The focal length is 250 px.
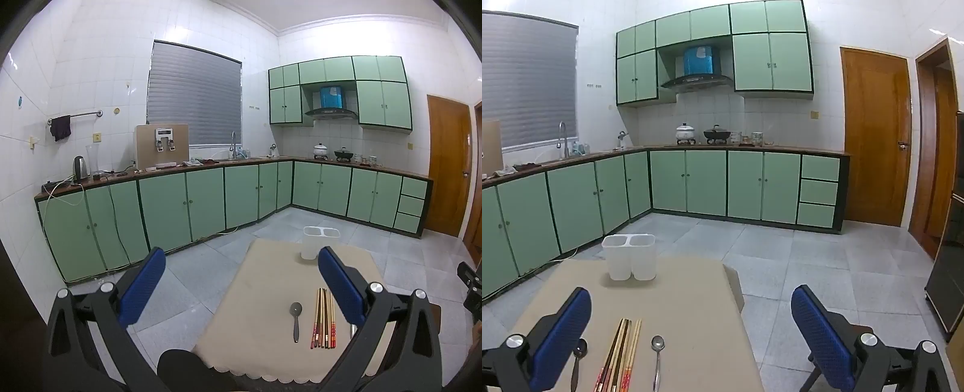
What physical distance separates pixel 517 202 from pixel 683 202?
1.78m

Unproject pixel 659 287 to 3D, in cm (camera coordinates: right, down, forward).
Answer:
(-17.6, 25.9, 65.6)

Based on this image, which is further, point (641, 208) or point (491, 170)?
point (641, 208)

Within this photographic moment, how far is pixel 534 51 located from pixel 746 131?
8.208 feet

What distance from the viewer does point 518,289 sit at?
3.931 feet

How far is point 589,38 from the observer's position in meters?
2.20

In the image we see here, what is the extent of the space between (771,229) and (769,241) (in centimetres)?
31.9

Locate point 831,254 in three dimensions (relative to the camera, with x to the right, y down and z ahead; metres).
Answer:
(0.930, 0.470, 1.913)

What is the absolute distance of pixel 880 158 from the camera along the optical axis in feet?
8.05

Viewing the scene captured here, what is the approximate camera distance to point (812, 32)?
2325 millimetres

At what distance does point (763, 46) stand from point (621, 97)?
6.019 feet

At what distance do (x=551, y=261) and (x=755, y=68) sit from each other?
253.5cm

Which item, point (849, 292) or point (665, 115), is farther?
point (665, 115)

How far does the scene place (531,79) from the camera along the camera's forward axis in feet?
5.38

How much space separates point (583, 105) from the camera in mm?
2345

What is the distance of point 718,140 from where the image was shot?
2.74m

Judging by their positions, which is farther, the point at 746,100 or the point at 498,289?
the point at 746,100

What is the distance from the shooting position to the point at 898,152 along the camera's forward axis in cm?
235.1

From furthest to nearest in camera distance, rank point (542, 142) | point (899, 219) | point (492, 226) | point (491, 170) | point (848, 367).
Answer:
1. point (899, 219)
2. point (542, 142)
3. point (491, 170)
4. point (492, 226)
5. point (848, 367)

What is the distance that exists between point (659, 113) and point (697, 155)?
1073mm

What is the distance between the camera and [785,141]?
9.077 feet

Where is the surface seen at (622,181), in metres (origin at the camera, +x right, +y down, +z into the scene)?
(-0.994, -0.157, 2.345)

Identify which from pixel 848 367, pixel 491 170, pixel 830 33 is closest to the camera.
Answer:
pixel 848 367
